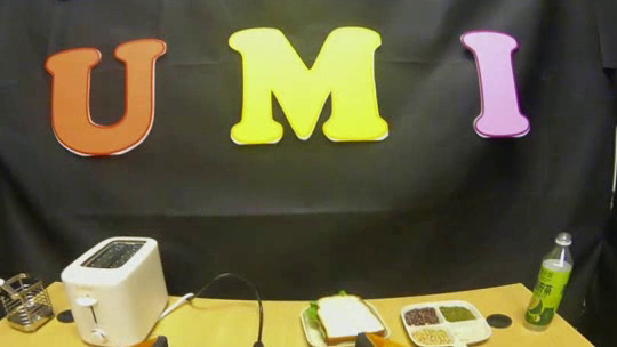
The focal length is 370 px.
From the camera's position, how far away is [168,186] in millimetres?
754

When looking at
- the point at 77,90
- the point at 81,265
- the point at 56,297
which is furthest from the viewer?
the point at 77,90

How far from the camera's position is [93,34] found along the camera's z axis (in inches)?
27.27

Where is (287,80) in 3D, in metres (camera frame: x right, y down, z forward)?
(-0.043, -0.228, 0.763)

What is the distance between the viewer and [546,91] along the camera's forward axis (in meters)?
0.757

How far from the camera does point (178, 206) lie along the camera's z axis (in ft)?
2.490

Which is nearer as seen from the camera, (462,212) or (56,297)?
(56,297)

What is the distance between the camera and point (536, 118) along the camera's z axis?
30.37 inches

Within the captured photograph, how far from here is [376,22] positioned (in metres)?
0.768

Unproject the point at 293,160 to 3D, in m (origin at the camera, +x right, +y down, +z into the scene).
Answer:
(-0.032, -0.032, 0.774)

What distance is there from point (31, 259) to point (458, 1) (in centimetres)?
130.4

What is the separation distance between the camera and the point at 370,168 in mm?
782

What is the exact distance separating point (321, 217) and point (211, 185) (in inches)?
9.83

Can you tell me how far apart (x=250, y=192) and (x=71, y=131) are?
0.450 meters

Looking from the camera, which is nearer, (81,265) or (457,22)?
(81,265)

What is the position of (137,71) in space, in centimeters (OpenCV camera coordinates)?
(-37.4, -26.4, 72.1)

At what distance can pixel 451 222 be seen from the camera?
80.5cm

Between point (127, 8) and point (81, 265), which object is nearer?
point (81, 265)

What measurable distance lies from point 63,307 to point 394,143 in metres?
0.810

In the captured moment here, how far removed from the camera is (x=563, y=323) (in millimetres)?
515

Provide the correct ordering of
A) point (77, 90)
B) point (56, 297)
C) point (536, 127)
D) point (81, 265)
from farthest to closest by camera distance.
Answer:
1. point (536, 127)
2. point (77, 90)
3. point (56, 297)
4. point (81, 265)

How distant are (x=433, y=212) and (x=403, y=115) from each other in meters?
0.256

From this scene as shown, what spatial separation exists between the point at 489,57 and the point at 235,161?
658mm
